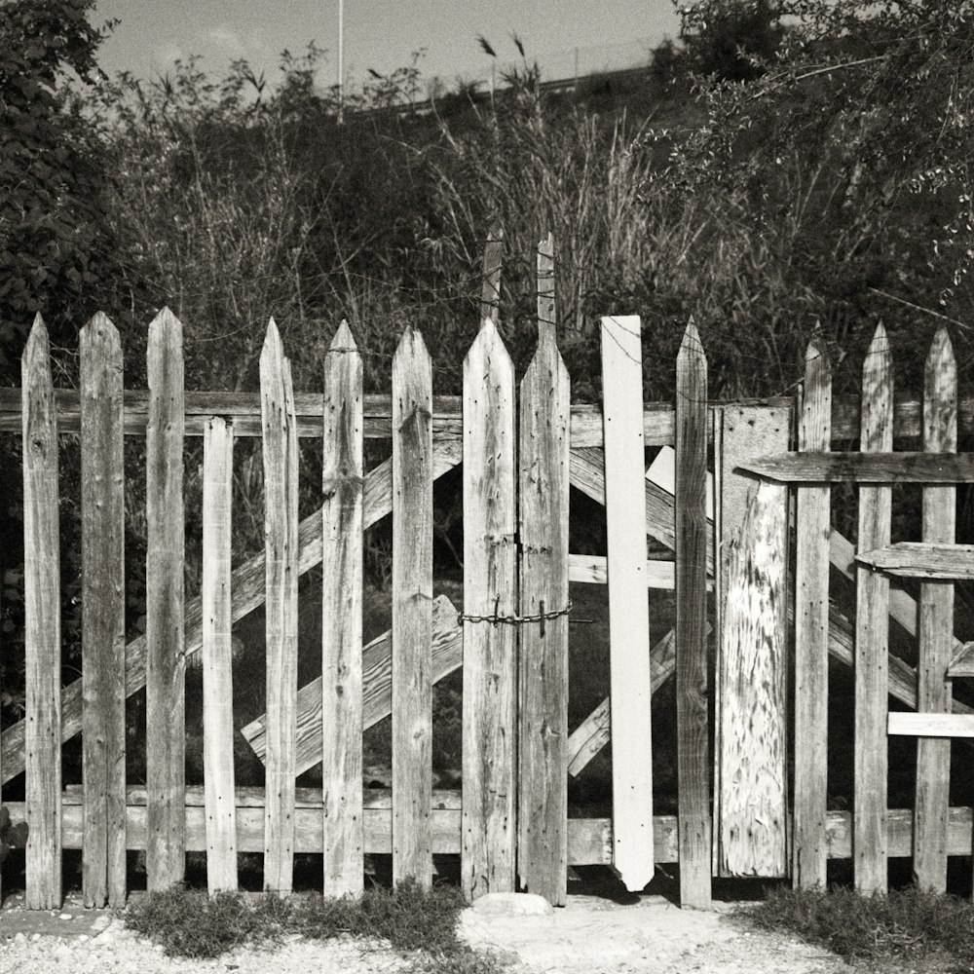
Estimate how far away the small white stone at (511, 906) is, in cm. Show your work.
Edge pixels: (471, 904), (551, 904)
Actual size ≈ 25.3 cm
Size in pixels = 551 - 471 = 80 px
Focal length ≈ 1180 px
Depth = focal length * actual size / size in pixels = 1180 * 25.3 / 80 = 373.2 cm
